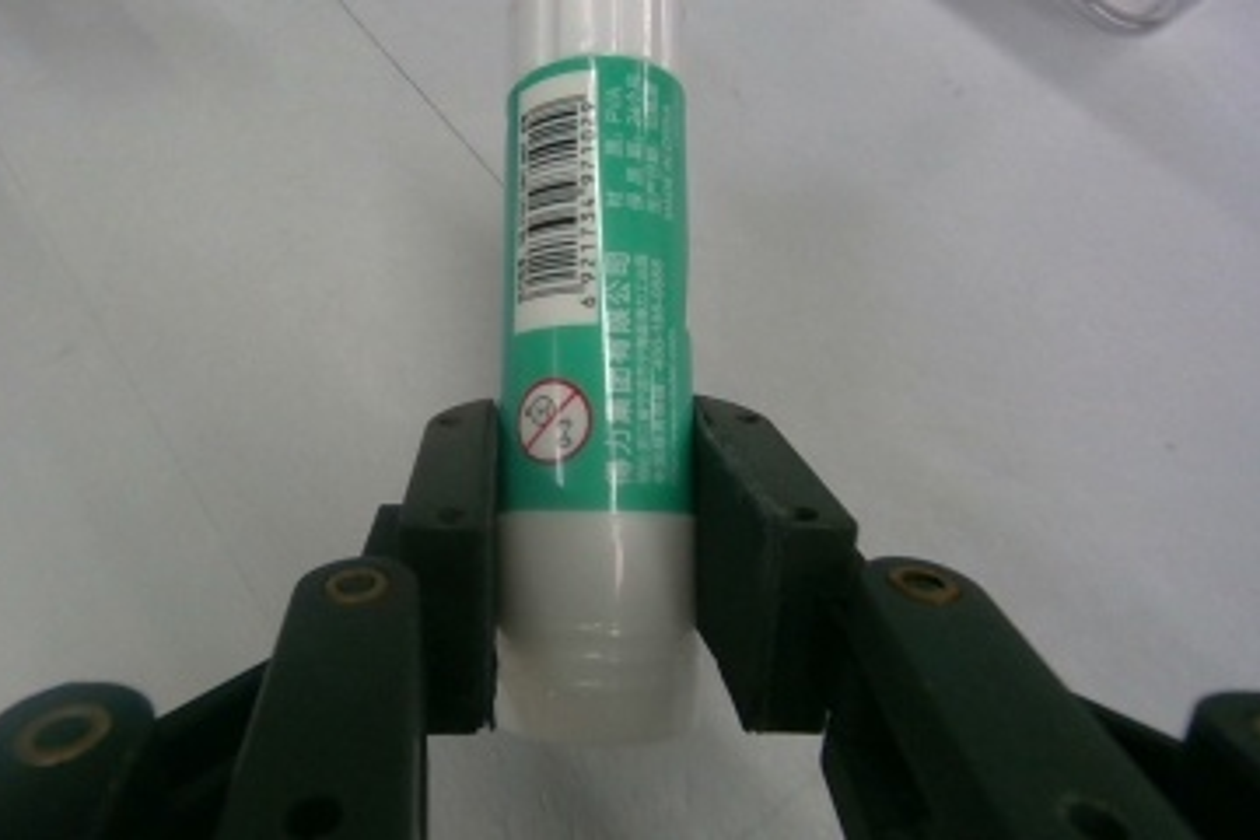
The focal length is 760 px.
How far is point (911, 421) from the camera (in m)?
0.143
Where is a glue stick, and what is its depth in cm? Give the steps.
Position in the image: (593, 400)
Edge pixels: (505, 370), (687, 370)
Size in pixels = 687 - 505 = 182 px
Physical size ≈ 1.9 cm
Depth = focal length · physical size / size in pixels = 760 · 1.9 / 182 = 7.9 cm
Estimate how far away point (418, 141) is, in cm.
17.4
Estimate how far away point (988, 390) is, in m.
0.142
